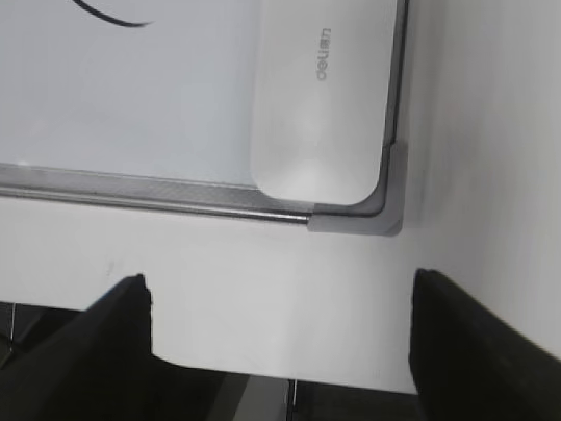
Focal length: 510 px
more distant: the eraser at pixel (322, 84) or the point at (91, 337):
The eraser at pixel (322, 84).
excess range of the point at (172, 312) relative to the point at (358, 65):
56 mm.
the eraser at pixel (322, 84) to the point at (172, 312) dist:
149 mm.
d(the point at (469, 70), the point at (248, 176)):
125 mm.
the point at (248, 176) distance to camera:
270 mm.
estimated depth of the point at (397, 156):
254 mm.
